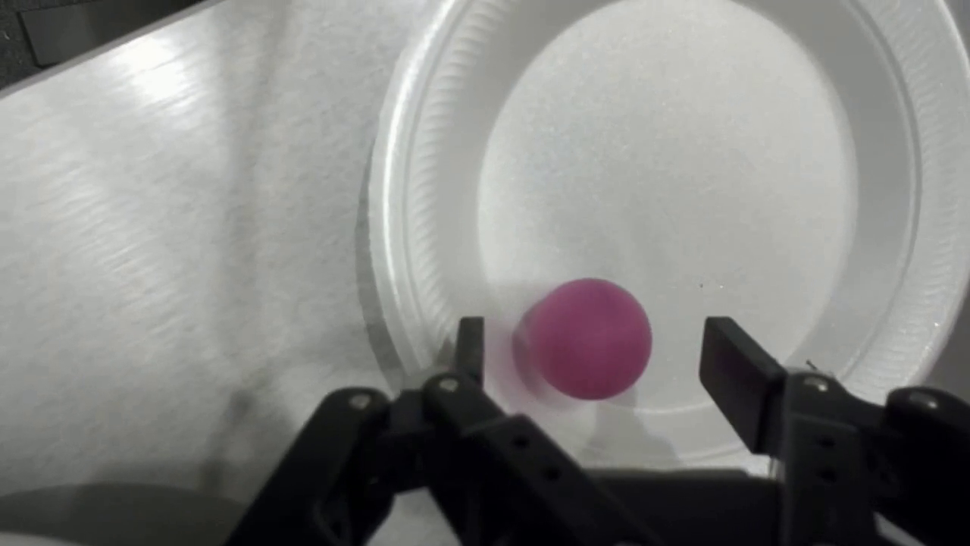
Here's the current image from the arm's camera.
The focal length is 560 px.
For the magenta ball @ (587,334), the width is 3.8 cm.
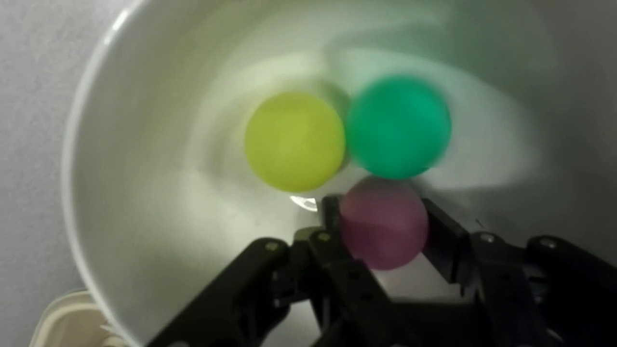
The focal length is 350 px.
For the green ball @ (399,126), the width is 4.0 cm.
